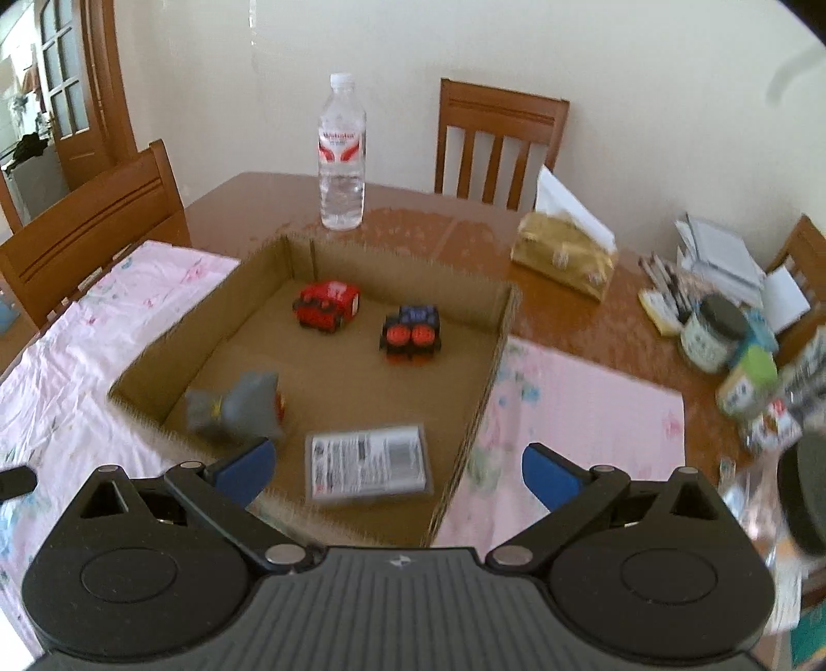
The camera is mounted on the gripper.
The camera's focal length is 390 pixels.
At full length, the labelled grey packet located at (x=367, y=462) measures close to 3.4 in.
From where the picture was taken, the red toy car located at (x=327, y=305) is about 13.5 in away.
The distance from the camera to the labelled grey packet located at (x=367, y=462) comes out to 10.1 in.
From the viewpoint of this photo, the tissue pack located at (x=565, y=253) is 16.6 in away.
